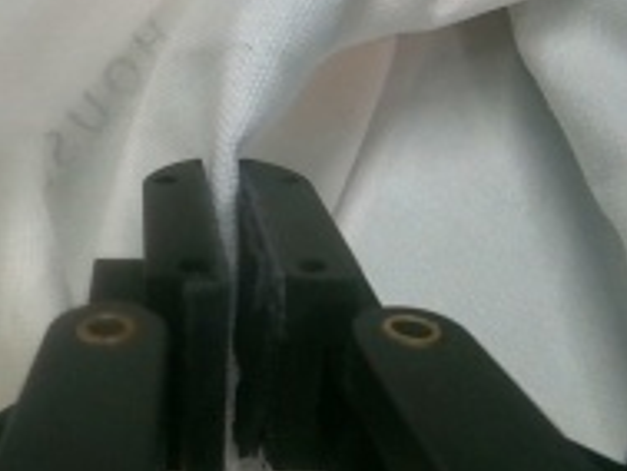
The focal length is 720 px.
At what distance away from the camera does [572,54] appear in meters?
0.166

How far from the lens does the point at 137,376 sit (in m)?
0.070

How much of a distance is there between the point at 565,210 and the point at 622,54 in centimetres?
3.3

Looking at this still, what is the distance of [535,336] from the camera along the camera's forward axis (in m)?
0.158

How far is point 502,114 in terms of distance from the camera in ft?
0.585

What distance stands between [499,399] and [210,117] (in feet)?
0.224

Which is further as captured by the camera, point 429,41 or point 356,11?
point 429,41

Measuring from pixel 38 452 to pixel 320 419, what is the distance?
0.040 meters

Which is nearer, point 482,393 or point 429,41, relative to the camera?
point 482,393

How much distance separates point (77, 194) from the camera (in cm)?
14.2

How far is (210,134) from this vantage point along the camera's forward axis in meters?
0.118

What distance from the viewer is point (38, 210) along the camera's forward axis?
136 mm

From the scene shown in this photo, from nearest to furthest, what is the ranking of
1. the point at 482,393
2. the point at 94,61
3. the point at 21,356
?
1. the point at 482,393
2. the point at 21,356
3. the point at 94,61

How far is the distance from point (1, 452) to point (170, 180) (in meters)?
0.060

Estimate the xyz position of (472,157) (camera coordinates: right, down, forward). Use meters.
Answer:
(0.035, -0.017, 0.176)

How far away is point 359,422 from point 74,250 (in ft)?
0.260

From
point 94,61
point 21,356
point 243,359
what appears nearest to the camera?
point 243,359

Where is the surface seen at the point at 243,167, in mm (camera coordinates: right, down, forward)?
(-11, -11, 114)

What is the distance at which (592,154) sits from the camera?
165 mm

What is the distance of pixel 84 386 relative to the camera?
6.7cm

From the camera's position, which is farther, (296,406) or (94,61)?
(94,61)

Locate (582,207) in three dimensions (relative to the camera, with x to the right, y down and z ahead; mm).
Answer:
(56, -6, 170)
